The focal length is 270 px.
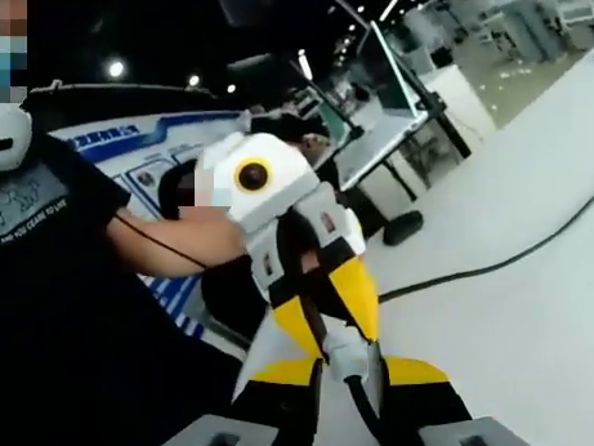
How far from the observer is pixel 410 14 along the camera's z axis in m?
3.659

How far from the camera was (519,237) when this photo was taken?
0.284m

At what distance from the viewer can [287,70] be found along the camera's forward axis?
127.7 cm

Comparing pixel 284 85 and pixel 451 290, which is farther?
pixel 284 85

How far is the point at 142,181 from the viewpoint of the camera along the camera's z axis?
5.603ft

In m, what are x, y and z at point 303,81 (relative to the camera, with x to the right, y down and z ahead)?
(0.013, -0.775, 1.360)

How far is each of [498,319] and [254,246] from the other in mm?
280

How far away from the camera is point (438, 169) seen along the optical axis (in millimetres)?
2072

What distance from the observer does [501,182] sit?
389mm

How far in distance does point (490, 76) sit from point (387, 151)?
368.4cm

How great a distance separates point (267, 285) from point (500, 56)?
482.5cm

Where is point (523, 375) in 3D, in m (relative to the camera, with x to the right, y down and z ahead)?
(0.212, 0.152, 0.163)

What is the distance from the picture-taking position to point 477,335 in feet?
0.808

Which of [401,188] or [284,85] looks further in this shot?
[401,188]

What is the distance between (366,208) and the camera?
2056 mm

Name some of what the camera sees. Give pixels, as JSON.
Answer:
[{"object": "cable", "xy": [362, 395]}]

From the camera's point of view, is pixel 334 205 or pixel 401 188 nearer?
pixel 334 205

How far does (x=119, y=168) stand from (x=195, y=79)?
6.271 feet
